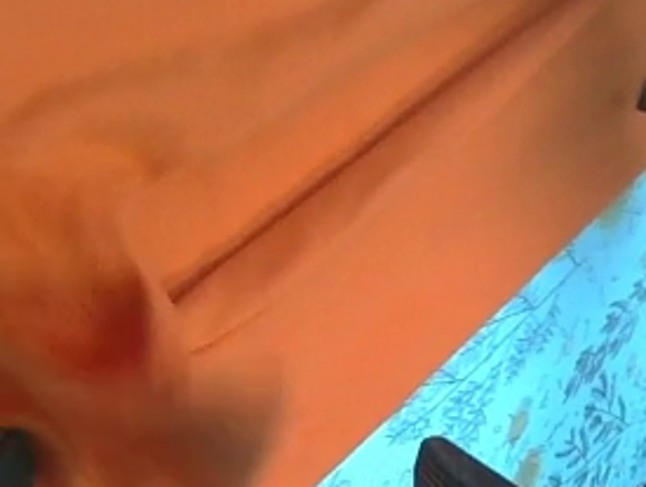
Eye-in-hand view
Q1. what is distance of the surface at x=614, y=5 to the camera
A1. Roughly 0.365 metres

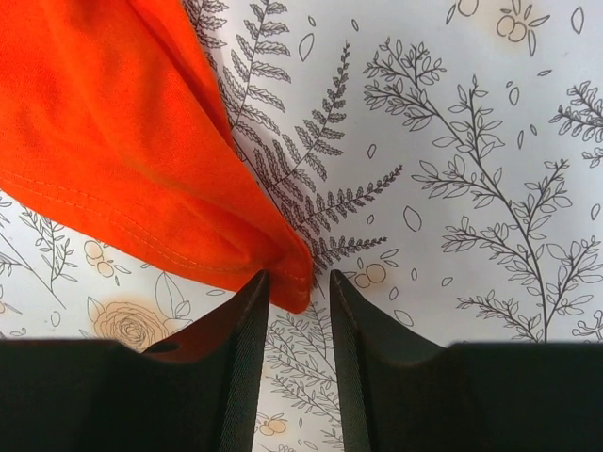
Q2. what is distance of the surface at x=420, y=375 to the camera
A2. Roughly 0.043 metres

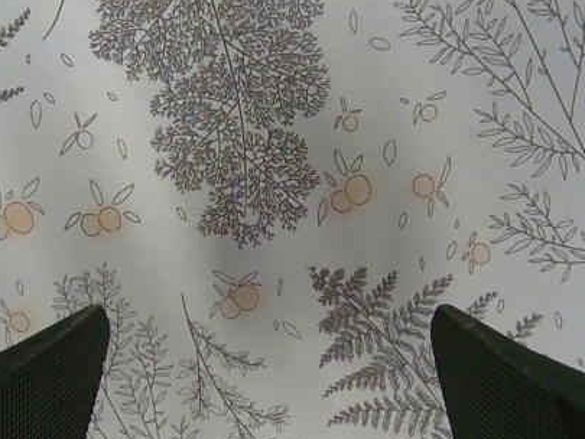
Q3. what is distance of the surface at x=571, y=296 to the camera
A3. Roughly 0.217 metres

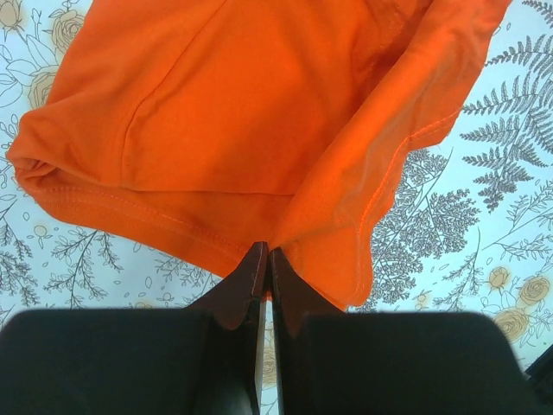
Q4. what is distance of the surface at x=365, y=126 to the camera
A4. Roughly 0.176 metres

